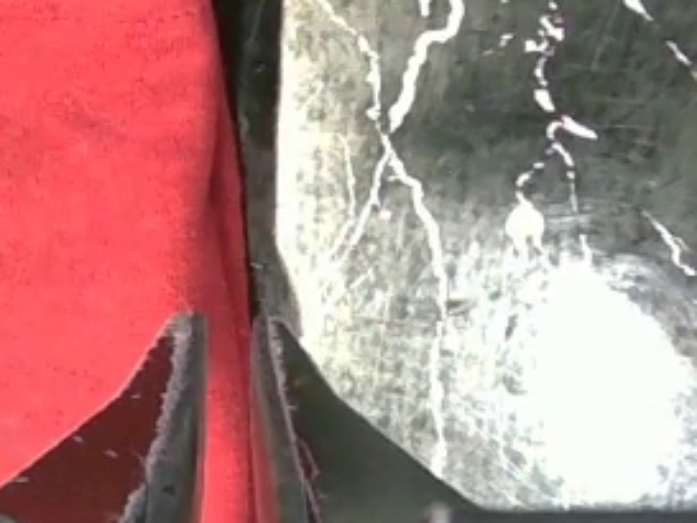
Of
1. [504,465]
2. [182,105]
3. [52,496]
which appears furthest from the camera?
[504,465]

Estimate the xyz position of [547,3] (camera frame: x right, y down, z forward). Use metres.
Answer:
(0.031, -0.041, 0.161)

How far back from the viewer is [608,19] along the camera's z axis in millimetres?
160

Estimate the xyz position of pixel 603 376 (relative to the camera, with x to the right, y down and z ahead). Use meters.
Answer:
(0.045, 0.020, 0.186)

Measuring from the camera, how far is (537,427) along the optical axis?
0.194 meters

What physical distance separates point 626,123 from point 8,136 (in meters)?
0.111

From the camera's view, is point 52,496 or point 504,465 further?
point 504,465

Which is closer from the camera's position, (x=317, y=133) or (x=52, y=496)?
(x=52, y=496)

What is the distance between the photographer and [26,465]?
0.088 metres

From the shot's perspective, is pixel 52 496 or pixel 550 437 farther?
pixel 550 437

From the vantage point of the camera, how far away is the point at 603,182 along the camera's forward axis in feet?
0.562

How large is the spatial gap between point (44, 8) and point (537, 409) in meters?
0.116

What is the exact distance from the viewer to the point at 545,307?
0.183 m

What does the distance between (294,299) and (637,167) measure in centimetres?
6.7

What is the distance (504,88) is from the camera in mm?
169

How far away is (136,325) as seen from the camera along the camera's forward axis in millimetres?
194

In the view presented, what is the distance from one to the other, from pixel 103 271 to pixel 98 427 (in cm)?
9.7

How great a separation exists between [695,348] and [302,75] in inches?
3.25

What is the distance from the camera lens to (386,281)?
0.189 metres

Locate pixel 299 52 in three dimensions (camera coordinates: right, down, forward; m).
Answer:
(-0.009, -0.037, 0.175)

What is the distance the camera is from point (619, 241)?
6.89 inches

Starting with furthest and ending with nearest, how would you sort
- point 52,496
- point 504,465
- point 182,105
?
point 504,465 → point 182,105 → point 52,496

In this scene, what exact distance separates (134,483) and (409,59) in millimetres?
99
